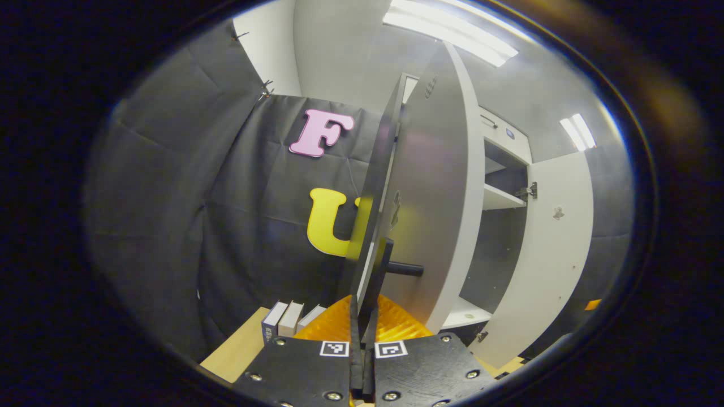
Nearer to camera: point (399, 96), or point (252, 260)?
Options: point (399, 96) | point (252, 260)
point (399, 96)
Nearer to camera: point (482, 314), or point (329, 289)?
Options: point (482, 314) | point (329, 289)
point (482, 314)
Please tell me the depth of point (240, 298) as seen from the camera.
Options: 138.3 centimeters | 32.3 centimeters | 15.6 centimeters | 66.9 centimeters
15.6 centimeters
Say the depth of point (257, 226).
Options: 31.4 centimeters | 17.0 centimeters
17.0 centimeters
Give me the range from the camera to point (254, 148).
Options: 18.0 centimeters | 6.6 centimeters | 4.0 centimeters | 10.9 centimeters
18.0 centimeters
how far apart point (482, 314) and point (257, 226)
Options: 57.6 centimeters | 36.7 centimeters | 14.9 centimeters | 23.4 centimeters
23.4 centimeters
